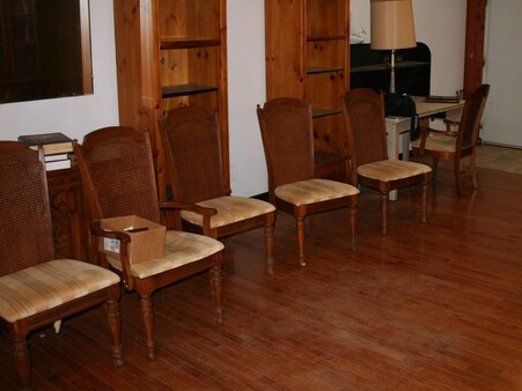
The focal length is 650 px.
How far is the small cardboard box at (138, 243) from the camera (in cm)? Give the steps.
Opposite edges: (100, 227), (166, 227)
Actual span ≈ 30.9 cm
Span in pixels = 166 - 100 = 66 px
Depth = focal length * actual span / span in pixels = 650 * 30.9 / 66 = 304.3 cm
